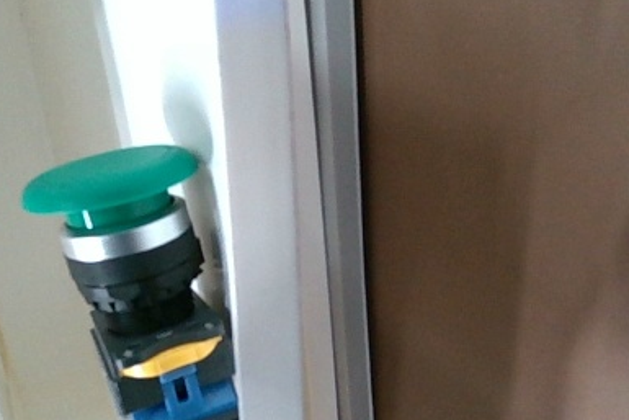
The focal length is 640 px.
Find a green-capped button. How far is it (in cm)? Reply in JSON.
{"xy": [115, 190], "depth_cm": 13.1}
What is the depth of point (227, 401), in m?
0.146
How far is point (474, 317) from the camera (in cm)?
19.9
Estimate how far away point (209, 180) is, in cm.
15.2
